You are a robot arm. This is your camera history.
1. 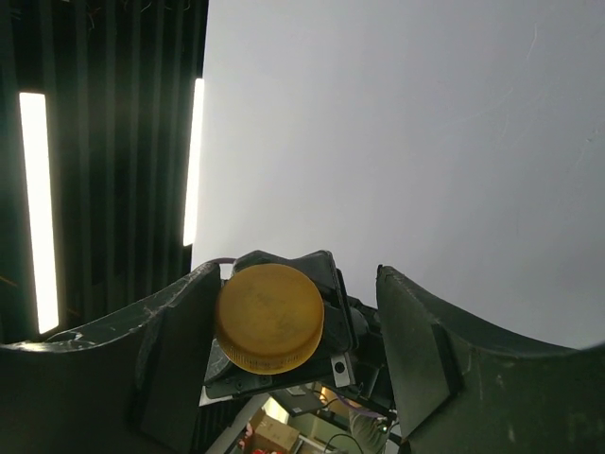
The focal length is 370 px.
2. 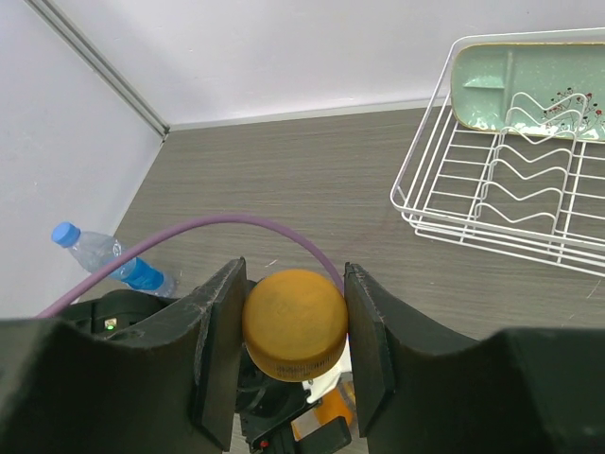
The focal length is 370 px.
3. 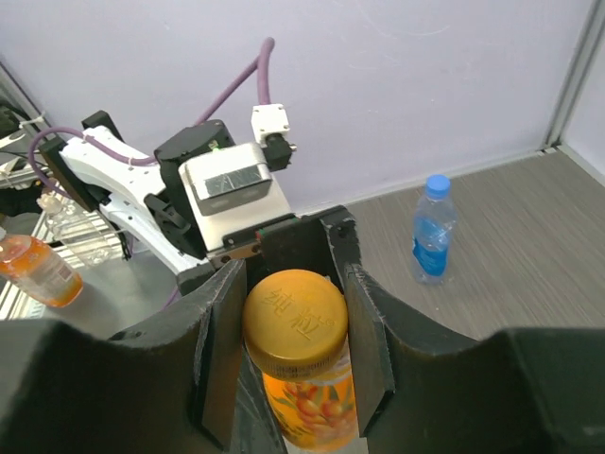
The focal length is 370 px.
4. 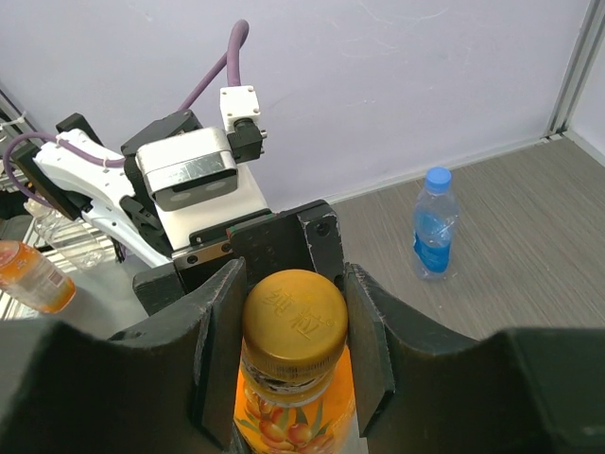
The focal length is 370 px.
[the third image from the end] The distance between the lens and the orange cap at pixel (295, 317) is 5 inches.
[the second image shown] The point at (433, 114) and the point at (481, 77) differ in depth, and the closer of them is the point at (481, 77).
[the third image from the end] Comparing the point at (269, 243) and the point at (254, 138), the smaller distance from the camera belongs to the point at (269, 243).
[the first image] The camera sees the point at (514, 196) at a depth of 25 inches.
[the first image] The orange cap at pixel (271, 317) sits 5 inches from the camera.
